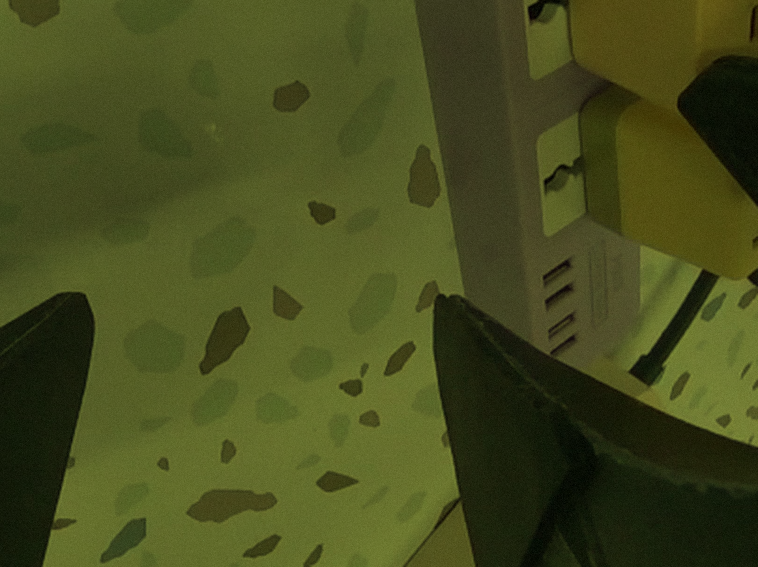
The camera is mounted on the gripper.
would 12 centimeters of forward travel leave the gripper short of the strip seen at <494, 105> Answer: No
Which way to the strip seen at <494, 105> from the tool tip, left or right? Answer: right
